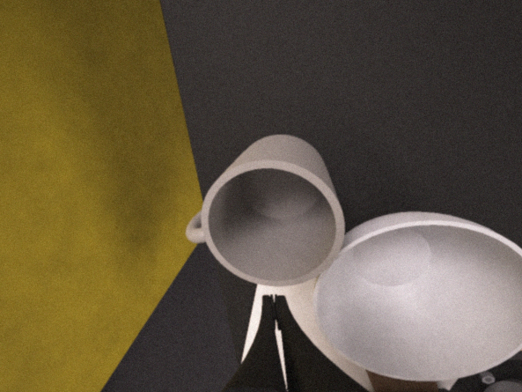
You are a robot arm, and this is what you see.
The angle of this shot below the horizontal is 65 deg.
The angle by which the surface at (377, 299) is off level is 47 deg.
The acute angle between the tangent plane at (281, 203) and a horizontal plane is 0 deg.
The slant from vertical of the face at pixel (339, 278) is 40 deg.
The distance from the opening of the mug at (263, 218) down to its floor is 0.077 meters.
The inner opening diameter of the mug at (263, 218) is 0.072 meters.
